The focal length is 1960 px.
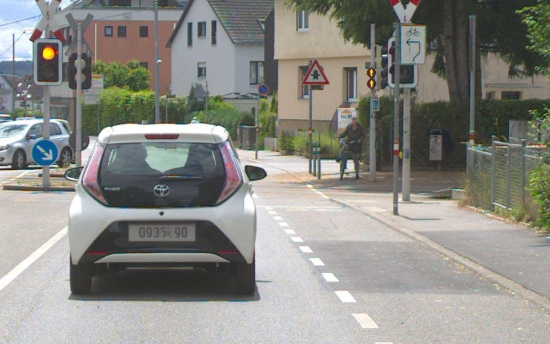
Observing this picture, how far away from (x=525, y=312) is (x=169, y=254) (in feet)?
9.57

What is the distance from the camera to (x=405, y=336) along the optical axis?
1389 cm

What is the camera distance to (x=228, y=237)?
16182 mm

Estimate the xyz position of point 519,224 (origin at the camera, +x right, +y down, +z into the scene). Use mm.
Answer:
(3466, 733, 27932)

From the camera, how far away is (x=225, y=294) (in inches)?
671

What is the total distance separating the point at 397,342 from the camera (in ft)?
44.3

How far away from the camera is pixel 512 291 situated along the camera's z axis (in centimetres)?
1763

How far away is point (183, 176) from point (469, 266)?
5334 mm

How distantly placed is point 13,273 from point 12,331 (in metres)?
5.21

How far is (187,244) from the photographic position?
16201 millimetres

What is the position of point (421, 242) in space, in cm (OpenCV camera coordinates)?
(184, 87, 2472)

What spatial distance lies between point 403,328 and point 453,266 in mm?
6261

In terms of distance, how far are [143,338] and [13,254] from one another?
8.51 metres

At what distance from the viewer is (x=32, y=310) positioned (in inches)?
605

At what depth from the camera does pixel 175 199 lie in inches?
636

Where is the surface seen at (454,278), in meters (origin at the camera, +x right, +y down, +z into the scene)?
(1.74, 1.02, 19.03)

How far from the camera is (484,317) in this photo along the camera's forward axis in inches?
603

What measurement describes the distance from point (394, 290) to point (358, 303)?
4.32 feet
